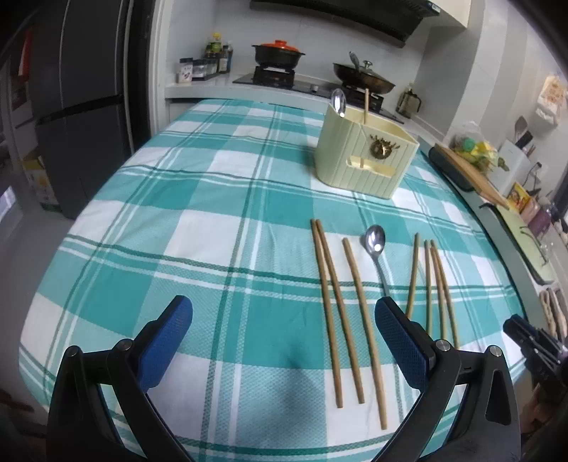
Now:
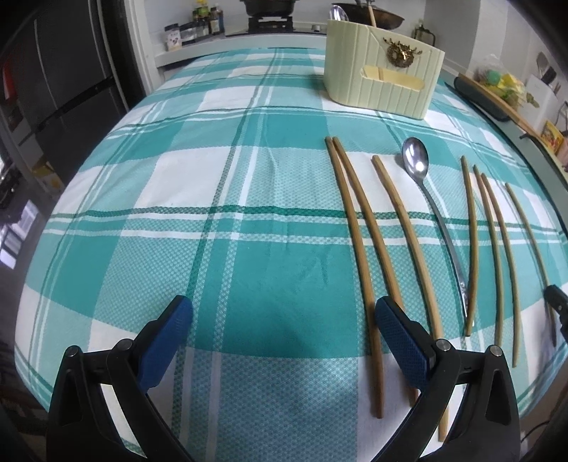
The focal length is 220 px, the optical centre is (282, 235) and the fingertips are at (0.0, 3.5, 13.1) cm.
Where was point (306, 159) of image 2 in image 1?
[296, 236]
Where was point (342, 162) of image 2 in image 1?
[321, 241]
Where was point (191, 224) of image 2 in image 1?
[215, 278]
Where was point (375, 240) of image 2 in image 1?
[338, 300]
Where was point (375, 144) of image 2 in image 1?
[347, 226]
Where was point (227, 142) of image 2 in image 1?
[238, 212]
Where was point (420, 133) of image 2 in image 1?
[384, 213]
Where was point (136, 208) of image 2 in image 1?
[166, 255]
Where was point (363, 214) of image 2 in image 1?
[331, 282]
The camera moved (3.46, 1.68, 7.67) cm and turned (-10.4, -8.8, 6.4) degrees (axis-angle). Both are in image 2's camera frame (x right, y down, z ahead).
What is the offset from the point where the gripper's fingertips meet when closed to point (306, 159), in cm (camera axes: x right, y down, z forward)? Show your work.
In image 1: (296, 236)
Lens distortion: too large to triangulate
Depth by eye ≈ 18.6 cm
Right of the camera ≈ 2.2 cm
Down from the camera ≈ -6.7 cm
Offset = (right, down, depth) − fingertips = (2.2, -6.7, 18.6) − (0.0, 3.5, 13.1) = (2.2, -10.2, 5.5) cm
Between the fingers? no
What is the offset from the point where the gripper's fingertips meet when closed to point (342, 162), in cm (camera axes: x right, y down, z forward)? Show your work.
In image 1: (321, 241)
Lens distortion: too large to triangulate
Depth by eye ≈ 18.5 cm
Right of the camera ≈ 5.4 cm
Down from the camera ≈ -6.6 cm
Offset = (right, down, depth) − fingertips = (5.4, -6.6, 18.5) − (0.0, 3.5, 13.1) = (5.4, -10.1, 5.4) cm
Between the fingers? no
